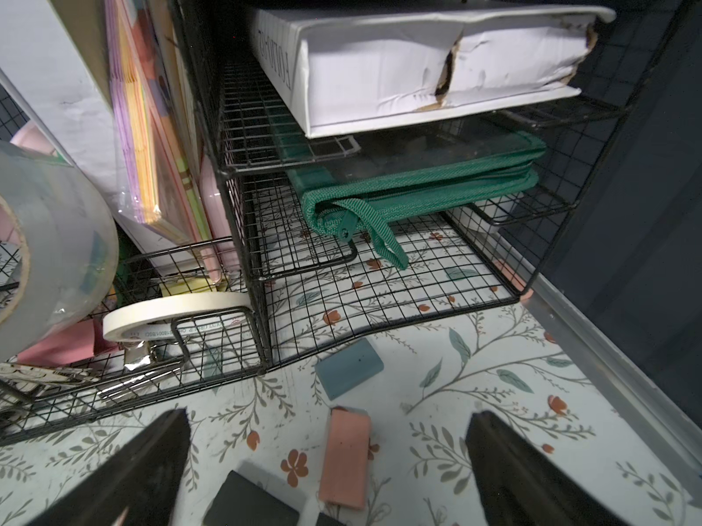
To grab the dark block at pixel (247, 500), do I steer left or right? Left.
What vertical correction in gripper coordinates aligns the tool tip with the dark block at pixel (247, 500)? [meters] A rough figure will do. 0.09 m down.
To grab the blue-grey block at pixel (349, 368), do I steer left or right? Right.
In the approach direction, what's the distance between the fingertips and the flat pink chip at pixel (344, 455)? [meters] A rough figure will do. 0.04 m.
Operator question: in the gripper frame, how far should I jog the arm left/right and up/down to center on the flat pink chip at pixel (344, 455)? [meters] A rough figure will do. 0.01 m right, 0.08 m down.
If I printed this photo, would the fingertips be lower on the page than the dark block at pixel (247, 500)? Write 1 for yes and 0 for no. 0.
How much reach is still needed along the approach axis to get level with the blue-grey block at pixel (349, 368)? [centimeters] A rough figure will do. 9 cm.
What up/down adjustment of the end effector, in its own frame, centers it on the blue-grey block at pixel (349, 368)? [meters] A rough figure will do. 0.07 m down.
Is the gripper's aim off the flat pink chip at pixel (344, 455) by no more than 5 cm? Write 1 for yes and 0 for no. 0
